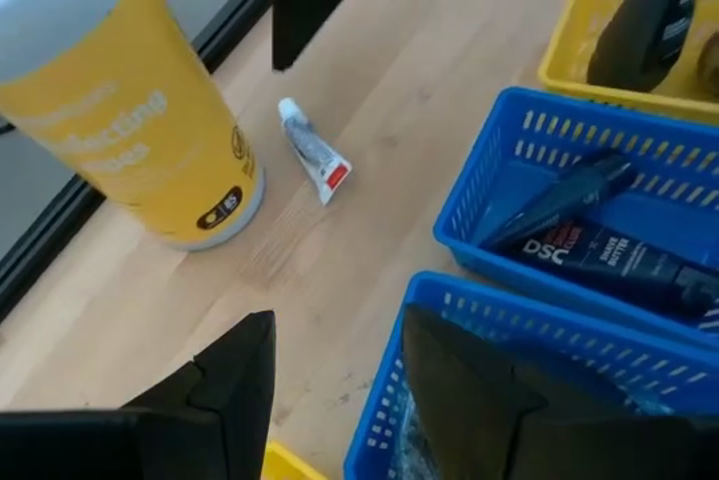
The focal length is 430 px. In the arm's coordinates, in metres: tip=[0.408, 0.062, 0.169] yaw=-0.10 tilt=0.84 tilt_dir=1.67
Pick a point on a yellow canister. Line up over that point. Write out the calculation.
Yellow canister: pixel (84, 68)
Spot straight below the gripper: (370, 389)
Offset right in the image ≈ -0.106 m
Offset up in the image ≈ 0.121 m
Image right, in the arm's axes = (cos(yaw), sin(yaw)) = (cos(-0.10), sin(-0.10)) = (0.995, -0.100)
Image up, in the arm's axes = (-sin(yaw), cos(yaw)) = (0.100, 0.995)
Move = offset right × image right + offset up × image up = -0.106 × (0.995, -0.100) + 0.121 × (0.100, 0.995) = (-0.093, 0.131) m
New position = tip + move = (0.408, 0.062) + (-0.093, 0.131) = (0.315, 0.193) m
Length of the move = √((-0.093)² + 0.131²) = 0.161 m
Lined up to begin with (within 0.02 m)? 0.161 ≥ 0.02, so no
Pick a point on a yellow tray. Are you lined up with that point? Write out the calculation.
Yellow tray: pixel (679, 100)
Spot straight below the gripper: (370, 389)
Offset right in the image ≈ 0.179 m
Offset up in the image ≈ 0.141 m
Image right, in the arm's axes = (cos(yaw), sin(yaw)) = (cos(-0.10), sin(-0.10)) = (0.995, -0.100)
Image up, in the arm's axes = (-sin(yaw), cos(yaw)) = (0.100, 0.995)
Move = offset right × image right + offset up × image up = 0.179 × (0.995, -0.100) + 0.141 × (0.100, 0.995) = (0.192, 0.122) m
New position = tip + move = (0.408, 0.062) + (0.192, 0.122) = (0.600, 0.184) m
Length of the move = √(0.192² + 0.122²) = 0.227 m
Lined up (within 0.02 m)? 0.227 ≥ 0.02, so no
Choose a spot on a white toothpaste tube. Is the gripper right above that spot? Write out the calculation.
White toothpaste tube: pixel (326, 166)
Spot straight below the gripper: (370, 389)
Offset right in the image ≈ -0.020 m
Offset up in the image ≈ 0.162 m
Image right, in the arm's axes = (cos(yaw), sin(yaw)) = (cos(-0.10), sin(-0.10)) = (0.995, -0.100)
Image up, in the arm's axes = (-sin(yaw), cos(yaw)) = (0.100, 0.995)
Move = offset right × image right + offset up × image up = -0.020 × (0.995, -0.100) + 0.162 × (0.100, 0.995) = (-0.004, 0.163) m
New position = tip + move = (0.408, 0.062) + (-0.004, 0.163) = (0.404, 0.225) m
Length of the move = √((-0.004)² + 0.163²) = 0.163 m
Lined up (within 0.02 m)? 0.163 ≥ 0.02, so no
